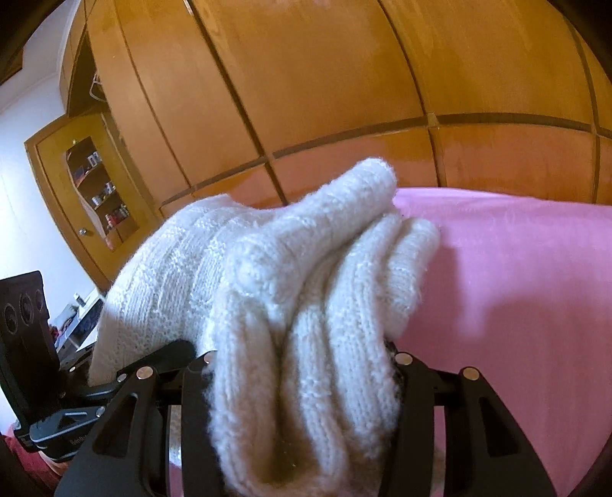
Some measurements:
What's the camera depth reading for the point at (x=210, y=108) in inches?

Roughly 17.3 in

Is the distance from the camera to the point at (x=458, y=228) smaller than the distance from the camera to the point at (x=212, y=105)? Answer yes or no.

Yes

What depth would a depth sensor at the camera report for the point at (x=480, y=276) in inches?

Roughly 7.0 in

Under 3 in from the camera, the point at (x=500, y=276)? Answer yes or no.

No

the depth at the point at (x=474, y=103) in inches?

Roughly 9.1 in

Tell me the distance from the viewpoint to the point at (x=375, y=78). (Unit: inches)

Roughly 11.1 in

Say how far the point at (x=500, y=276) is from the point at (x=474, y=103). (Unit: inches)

Roughly 10.6 in

